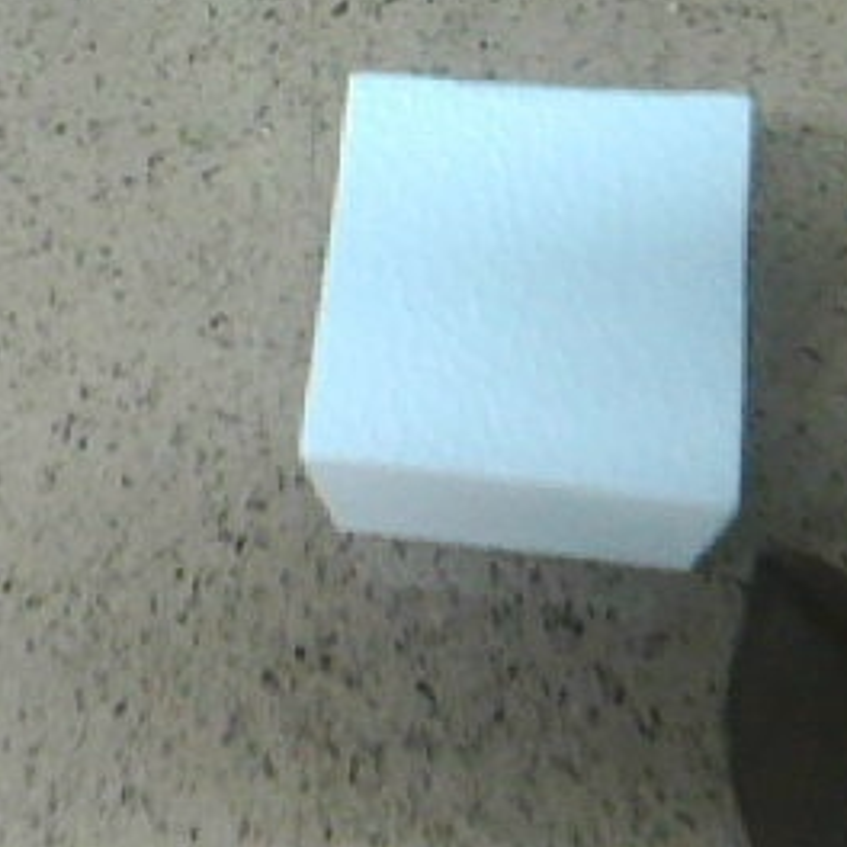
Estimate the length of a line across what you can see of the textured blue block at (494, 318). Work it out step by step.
True size ~ 5.8 cm
Opposite edges: (322, 309), (742, 332)
Apparent size = sqrt((742 - 322)**2 + (332 - 309)**2) = 421 px
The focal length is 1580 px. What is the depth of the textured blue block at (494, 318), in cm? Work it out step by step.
Distance = focal length * true size / apparent size = 1580 * 5.8 / 421 = 21.8 cm
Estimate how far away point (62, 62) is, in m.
0.32
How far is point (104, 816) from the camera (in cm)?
26.6
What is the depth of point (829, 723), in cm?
10.1
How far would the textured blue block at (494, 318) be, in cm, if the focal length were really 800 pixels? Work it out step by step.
Distance = focal length * true size / apparent size = 800 * 5.8 / 421 = 11.0 cm
